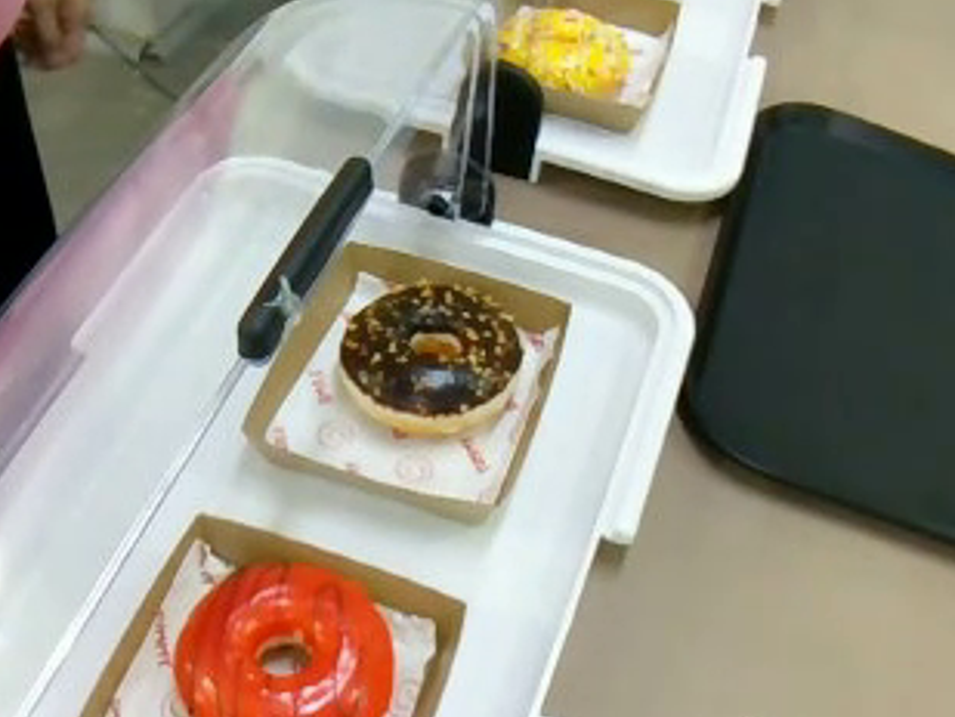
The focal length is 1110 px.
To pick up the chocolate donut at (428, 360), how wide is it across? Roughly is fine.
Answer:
93mm
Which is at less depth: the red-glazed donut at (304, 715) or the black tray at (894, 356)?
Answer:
the red-glazed donut
